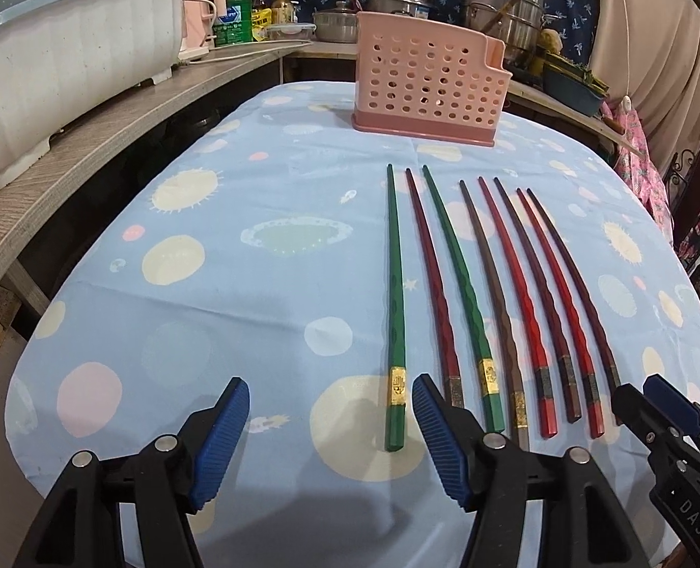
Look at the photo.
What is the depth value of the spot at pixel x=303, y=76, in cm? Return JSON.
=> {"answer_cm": 72.0}
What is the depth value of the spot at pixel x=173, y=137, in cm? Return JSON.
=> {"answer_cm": 51.6}
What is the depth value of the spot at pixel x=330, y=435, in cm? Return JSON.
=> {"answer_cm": 12.5}
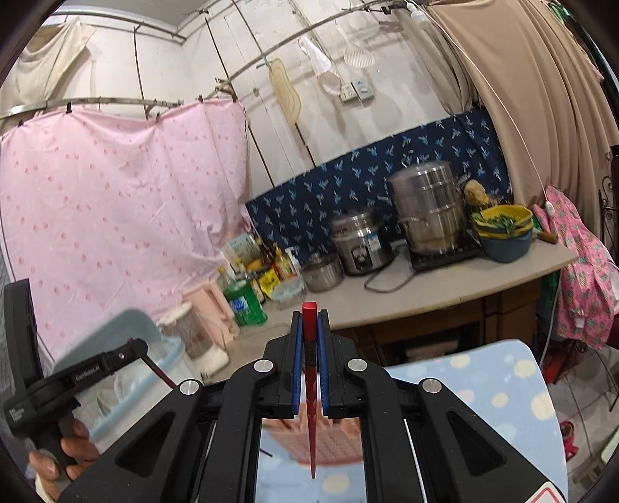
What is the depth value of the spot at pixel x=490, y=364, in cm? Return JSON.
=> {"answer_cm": 36.8}
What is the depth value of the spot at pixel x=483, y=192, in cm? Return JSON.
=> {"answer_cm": 75.8}
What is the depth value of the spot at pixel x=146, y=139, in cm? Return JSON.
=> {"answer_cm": 80.5}
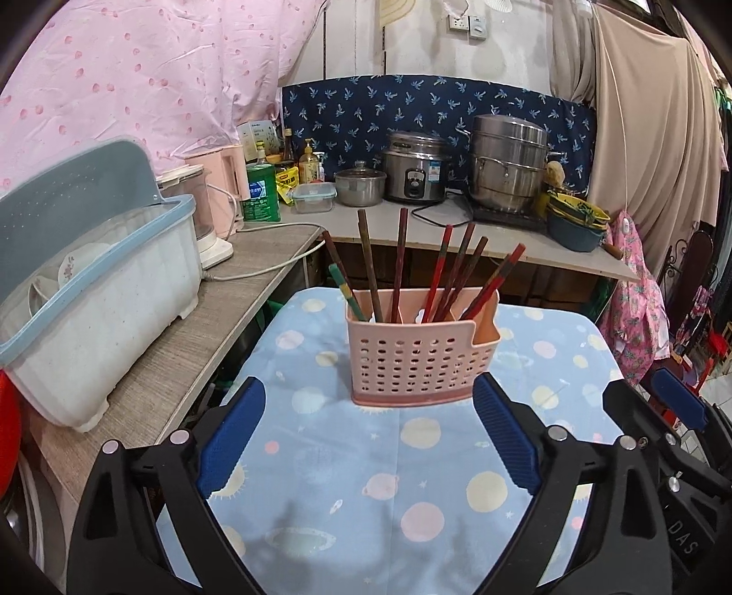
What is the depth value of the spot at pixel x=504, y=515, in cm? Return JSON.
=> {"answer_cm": 21.6}
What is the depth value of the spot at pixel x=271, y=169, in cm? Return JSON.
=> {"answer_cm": 73.3}
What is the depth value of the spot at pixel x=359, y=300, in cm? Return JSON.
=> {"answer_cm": 33.3}
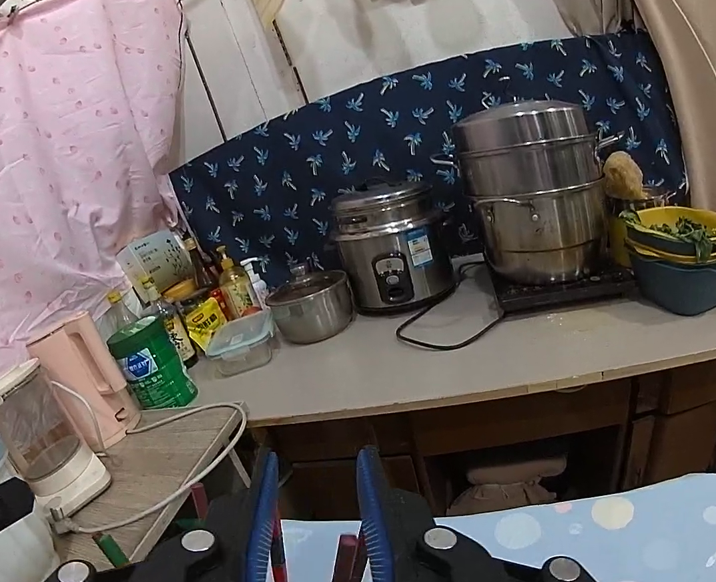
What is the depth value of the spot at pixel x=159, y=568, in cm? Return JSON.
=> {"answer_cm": 5.4}
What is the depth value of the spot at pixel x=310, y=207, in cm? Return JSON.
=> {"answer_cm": 113.9}
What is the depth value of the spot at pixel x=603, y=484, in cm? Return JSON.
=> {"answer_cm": 77.2}
